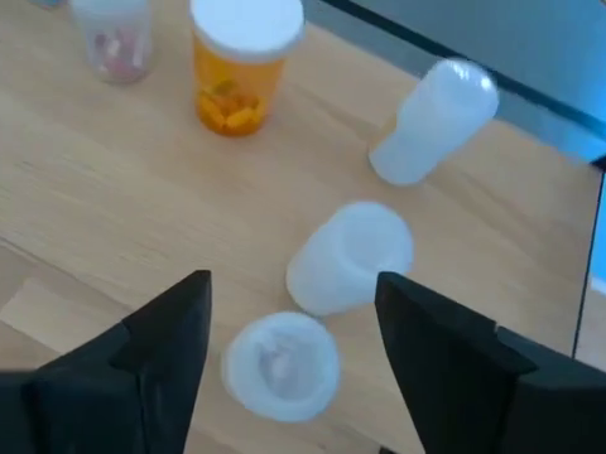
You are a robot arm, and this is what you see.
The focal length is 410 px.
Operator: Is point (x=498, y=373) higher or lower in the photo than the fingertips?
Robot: lower
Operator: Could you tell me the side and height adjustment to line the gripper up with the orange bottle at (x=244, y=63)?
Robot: 1.5 cm left and 5.8 cm up
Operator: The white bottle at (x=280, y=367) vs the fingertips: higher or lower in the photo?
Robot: lower
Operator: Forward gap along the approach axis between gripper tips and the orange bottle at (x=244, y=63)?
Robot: 7.8 cm
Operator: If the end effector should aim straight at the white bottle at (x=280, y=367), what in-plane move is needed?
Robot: 0.3 cm left and 2.6 cm down
